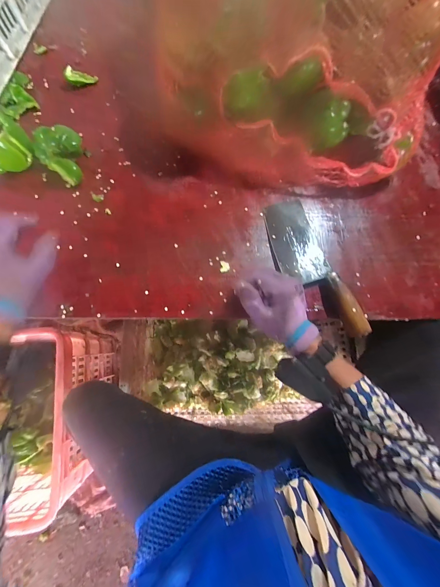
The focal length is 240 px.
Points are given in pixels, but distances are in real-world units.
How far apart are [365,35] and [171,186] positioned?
14.51 inches

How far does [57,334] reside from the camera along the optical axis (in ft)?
1.534

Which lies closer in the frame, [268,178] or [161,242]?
[161,242]

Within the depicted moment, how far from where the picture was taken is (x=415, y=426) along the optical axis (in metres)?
0.292

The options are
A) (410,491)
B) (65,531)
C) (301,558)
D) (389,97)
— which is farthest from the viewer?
(65,531)

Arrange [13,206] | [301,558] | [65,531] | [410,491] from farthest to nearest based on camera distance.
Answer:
[65,531]
[13,206]
[410,491]
[301,558]

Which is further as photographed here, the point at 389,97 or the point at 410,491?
the point at 389,97

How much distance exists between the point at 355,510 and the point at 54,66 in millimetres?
878

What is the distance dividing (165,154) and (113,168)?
0.314ft

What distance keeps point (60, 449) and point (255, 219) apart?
54.0cm

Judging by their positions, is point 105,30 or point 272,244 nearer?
point 272,244

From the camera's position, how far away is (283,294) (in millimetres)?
301

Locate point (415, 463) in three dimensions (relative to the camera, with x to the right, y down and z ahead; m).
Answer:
(0.213, 0.185, 0.260)

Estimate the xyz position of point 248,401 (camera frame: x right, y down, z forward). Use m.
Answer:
(0.068, 0.264, 0.580)

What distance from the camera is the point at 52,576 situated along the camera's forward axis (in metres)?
0.633

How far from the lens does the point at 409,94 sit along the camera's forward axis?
35.4 centimetres

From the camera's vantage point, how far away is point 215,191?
417mm

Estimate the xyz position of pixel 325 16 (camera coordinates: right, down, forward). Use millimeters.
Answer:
(174, -455, 391)

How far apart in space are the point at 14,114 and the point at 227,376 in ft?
2.190

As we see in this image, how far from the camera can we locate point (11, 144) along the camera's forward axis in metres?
0.374

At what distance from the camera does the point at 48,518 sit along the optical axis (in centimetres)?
40.9

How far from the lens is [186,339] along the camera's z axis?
61.9cm

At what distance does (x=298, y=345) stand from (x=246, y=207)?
0.244 meters
